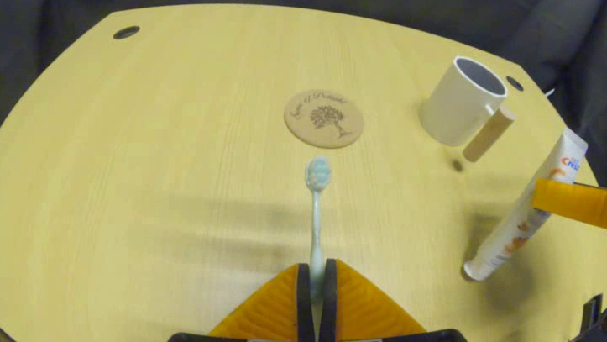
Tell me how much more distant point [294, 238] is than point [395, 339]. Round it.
19 cm
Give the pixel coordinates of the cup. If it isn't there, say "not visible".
[460, 101]
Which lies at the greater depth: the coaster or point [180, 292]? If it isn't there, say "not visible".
The coaster
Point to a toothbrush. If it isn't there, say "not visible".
[316, 217]
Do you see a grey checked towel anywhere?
Nope
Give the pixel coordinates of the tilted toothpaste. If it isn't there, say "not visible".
[522, 213]
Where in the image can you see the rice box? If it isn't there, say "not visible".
not visible
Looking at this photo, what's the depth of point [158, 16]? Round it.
48 cm
